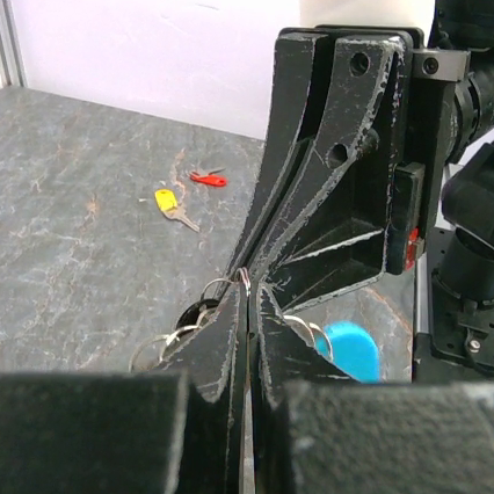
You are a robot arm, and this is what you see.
my fingertips and the blue tag at [351, 349], less than 100 mm apart? Reply YES or NO.
YES
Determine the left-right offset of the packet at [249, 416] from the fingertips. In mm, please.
packet not visible
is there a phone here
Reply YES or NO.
NO
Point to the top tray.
not in view
